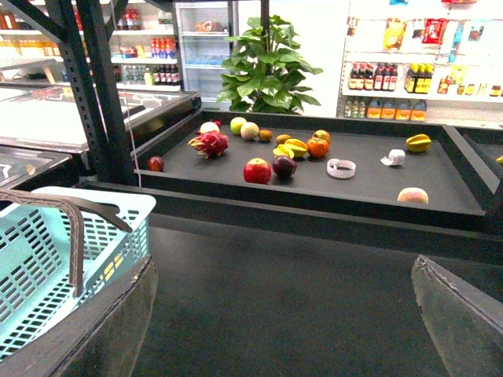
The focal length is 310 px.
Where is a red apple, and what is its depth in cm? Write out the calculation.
Position in the image: (257, 169)
Endpoints: (244, 170), (270, 170)
Apparent size = 270 - 244 = 26 px
Actual size ≈ 8.9 cm
Depth = focal length × actual size / apparent size = 310 × 8.9 / 26 = 106.1 cm
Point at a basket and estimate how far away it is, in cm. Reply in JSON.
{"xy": [37, 294], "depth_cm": 5.7}
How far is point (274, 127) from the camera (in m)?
1.532
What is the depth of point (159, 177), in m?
0.981
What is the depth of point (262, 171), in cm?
103.4
